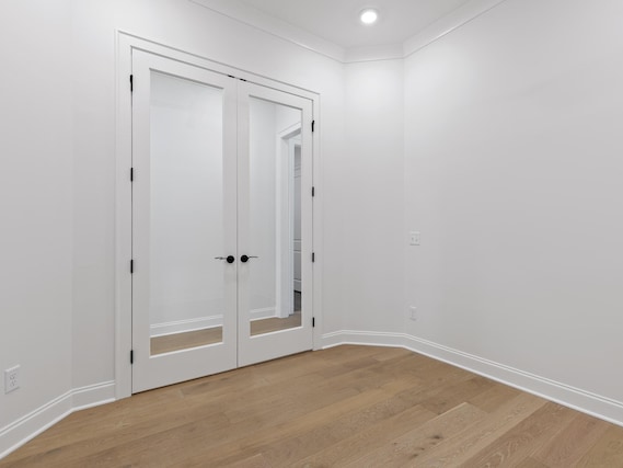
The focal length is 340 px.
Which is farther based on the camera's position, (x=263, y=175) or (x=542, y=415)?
(x=263, y=175)

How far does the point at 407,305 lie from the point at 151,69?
3060 millimetres

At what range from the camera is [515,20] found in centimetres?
254

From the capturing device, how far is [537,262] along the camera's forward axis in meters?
2.42

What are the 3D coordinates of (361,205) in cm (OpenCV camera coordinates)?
(54, -30, 354)

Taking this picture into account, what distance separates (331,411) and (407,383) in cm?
74

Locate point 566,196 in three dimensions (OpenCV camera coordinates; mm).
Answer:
(1751, -255, 2244)

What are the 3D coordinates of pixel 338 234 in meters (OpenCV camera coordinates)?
(0.29, 0.00, 3.53)

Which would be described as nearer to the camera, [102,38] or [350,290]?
[102,38]

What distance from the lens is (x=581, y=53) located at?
2169mm

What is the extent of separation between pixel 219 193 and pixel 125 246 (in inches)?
32.0

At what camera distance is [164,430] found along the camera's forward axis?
2.04 m

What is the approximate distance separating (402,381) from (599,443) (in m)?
1.20

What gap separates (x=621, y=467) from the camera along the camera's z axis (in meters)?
1.63

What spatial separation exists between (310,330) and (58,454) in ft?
6.62

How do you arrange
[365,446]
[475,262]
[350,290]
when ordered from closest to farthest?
[365,446] < [475,262] < [350,290]

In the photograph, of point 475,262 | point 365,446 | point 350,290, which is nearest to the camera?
point 365,446

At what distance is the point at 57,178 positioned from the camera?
7.19ft

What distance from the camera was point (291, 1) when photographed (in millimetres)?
2857

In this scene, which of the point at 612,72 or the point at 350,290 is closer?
the point at 612,72

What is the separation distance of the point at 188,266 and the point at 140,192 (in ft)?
2.21

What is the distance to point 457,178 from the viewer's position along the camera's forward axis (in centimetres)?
299

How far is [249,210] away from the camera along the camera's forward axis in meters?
3.00
